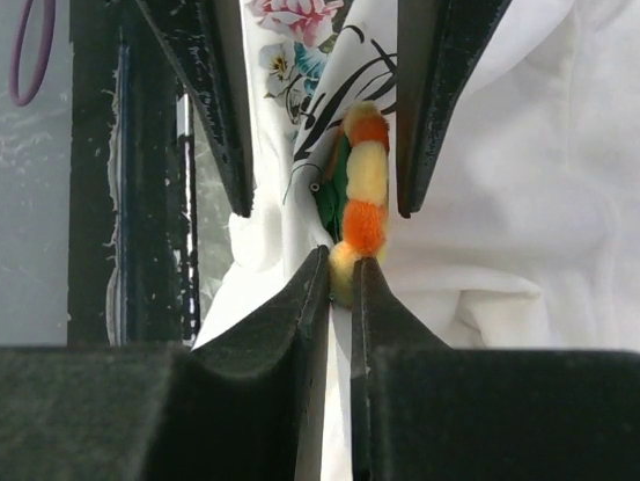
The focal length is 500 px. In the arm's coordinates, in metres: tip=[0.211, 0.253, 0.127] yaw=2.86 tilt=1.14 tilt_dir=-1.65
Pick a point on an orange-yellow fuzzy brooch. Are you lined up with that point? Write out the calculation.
Orange-yellow fuzzy brooch: pixel (351, 191)
Going straight down, the gripper lands at: (446, 284)
Gap right in the image ≈ 0.009 m (as if seen from straight overhead; perspective puts the point's pixel left of the landing spot)
Gap up in the image ≈ 0.018 m
Image right, in the arm's axes = (cos(yaw), sin(yaw)) = (cos(2.86), sin(2.86)) = (-0.961, 0.278)
Image up, in the arm's axes = (-sin(yaw), cos(yaw)) = (-0.278, -0.961)
Move = gap right · image right + gap up · image up = 0.009 · (-0.961, 0.278) + 0.018 · (-0.278, -0.961) = (-0.014, -0.015) m
New position = tip + move = (0.211, 0.253) + (-0.014, -0.015) = (0.197, 0.238) m
Distance to move = √((-0.014)² + (-0.015)²) = 0.021 m
Lined up (within 0.02 m)? 0.021 ≥ 0.02, so no
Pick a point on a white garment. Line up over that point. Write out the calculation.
White garment: pixel (627, 225)
Going straight down, the gripper lands at: (446, 284)
Gap right in the image ≈ 0.083 m
Gap up in the image ≈ 0.023 m
Image right, in the arm's axes = (cos(yaw), sin(yaw)) = (cos(2.86), sin(2.86)) = (-0.961, 0.278)
Image up, in the arm's axes = (-sin(yaw), cos(yaw)) = (-0.278, -0.961)
Move = gap right · image right + gap up · image up = 0.083 · (-0.961, 0.278) + 0.023 · (-0.278, -0.961) = (-0.086, 0.001) m
New position = tip + move = (0.211, 0.253) + (-0.086, 0.001) = (0.125, 0.254) m
Distance to move = √((-0.086)² + 0.001²) = 0.086 m
Lined up before the move (within 0.02 m)? 0.086 ≥ 0.02, so no
